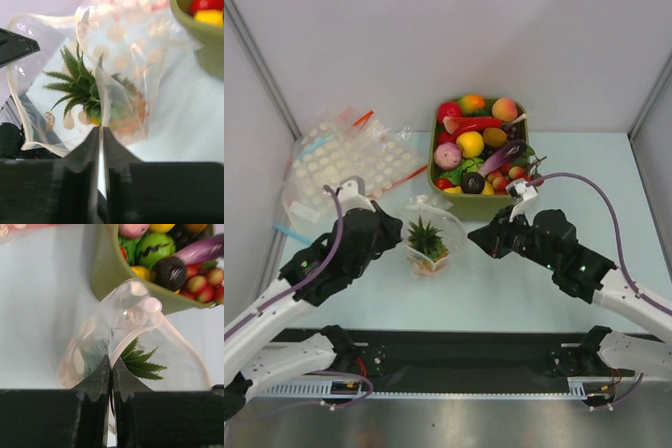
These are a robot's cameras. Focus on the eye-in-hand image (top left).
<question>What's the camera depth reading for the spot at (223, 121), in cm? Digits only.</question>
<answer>34.6</answer>
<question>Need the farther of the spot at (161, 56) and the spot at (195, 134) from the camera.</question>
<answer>spot at (161, 56)</answer>
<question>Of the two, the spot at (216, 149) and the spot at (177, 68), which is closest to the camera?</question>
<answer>spot at (216, 149)</answer>
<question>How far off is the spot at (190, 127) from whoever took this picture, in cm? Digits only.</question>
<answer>36.9</answer>
